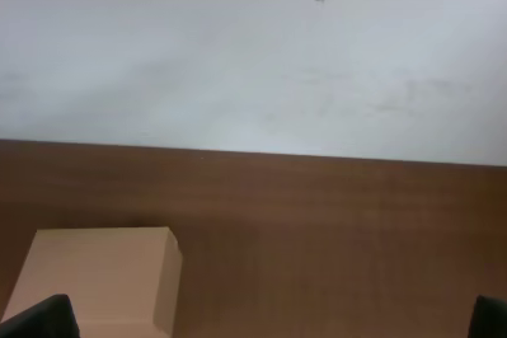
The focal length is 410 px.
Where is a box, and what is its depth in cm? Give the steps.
Pixel: (112, 267)
Edges: (17, 283), (178, 283)
Apparent size = 178 − 17 = 161 px
Actual size ≈ 21.3 cm
Depth = focal length × actual size / apparent size = 410 × 21.3 / 161 = 54.2 cm
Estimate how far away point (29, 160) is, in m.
0.818
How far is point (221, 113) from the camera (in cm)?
74.2
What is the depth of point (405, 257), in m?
0.665
